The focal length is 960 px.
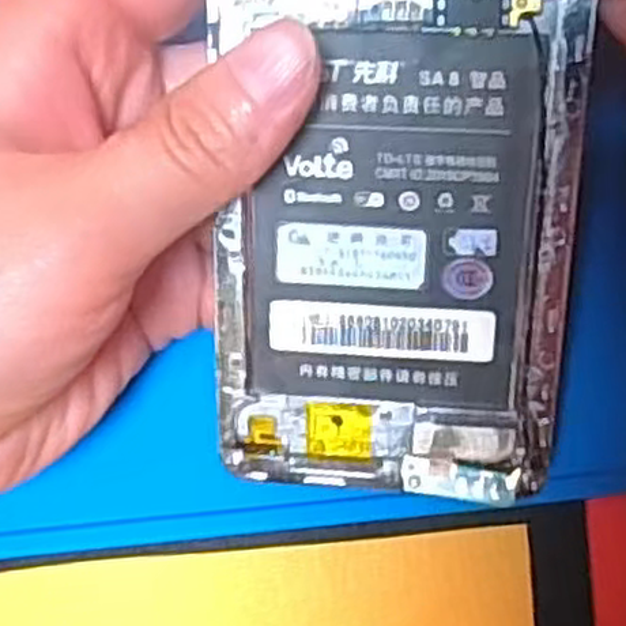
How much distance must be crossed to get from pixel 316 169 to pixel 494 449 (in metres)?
0.07

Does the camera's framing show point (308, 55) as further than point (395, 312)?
No

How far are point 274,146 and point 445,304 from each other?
0.05 m

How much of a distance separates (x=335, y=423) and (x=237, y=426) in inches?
0.84

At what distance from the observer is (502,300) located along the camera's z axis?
0.19m

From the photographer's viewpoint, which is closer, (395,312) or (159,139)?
(159,139)

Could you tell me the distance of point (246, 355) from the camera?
202mm

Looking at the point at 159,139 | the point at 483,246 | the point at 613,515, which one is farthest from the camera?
the point at 613,515

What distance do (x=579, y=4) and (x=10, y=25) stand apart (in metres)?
0.10

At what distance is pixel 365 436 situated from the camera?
202 mm

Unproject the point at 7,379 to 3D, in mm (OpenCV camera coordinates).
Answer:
(-51, 11, 163)

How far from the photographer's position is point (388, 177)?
7.44 inches

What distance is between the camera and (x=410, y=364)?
19.8cm

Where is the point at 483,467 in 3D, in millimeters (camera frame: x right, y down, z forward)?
(36, 33, 200)

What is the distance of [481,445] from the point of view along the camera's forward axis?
0.655 ft

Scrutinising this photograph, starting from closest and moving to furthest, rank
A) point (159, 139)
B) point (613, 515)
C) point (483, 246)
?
1. point (159, 139)
2. point (483, 246)
3. point (613, 515)

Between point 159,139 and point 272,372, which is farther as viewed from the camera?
point 272,372

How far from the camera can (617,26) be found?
0.17 metres

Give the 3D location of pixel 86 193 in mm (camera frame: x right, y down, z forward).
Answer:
(-38, -20, 163)

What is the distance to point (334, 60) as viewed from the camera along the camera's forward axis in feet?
0.60

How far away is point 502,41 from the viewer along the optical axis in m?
0.18

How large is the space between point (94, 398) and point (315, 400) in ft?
0.15

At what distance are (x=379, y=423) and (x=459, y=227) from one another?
0.145ft
